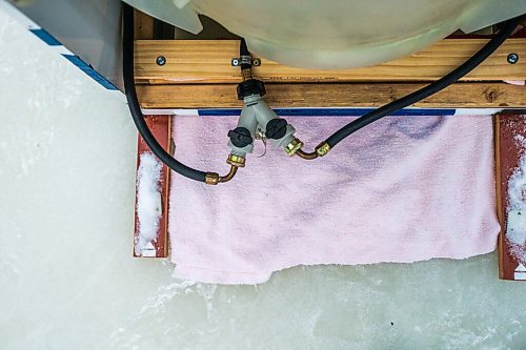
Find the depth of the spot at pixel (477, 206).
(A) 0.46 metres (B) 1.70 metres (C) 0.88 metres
(B)
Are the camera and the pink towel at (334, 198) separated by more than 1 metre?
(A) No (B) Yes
(B)
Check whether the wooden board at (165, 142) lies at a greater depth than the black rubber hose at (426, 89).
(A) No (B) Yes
(B)
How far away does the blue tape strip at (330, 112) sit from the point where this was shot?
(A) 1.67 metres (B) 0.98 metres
(A)
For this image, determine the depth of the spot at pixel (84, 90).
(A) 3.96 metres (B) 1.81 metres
(B)
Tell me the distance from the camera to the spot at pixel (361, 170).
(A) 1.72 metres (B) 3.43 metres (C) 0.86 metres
(A)
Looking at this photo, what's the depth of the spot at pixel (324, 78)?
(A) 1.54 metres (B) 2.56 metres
(A)
